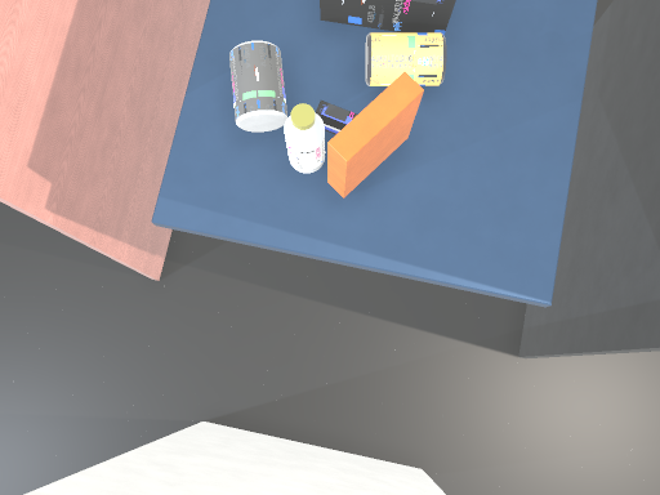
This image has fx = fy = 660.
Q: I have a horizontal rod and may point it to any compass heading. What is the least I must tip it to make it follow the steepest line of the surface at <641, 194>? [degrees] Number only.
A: 90
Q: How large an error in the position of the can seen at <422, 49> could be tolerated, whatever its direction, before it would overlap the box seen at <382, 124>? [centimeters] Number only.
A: 4
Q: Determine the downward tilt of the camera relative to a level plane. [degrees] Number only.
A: 80
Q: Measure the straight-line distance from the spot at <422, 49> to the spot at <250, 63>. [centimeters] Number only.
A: 24
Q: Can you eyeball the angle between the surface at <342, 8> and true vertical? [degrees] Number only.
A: 0
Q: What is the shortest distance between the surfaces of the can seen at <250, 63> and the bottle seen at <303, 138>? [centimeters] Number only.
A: 2
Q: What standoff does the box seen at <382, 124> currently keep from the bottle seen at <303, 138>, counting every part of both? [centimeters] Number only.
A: 2
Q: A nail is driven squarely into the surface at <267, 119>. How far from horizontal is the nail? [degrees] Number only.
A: 2
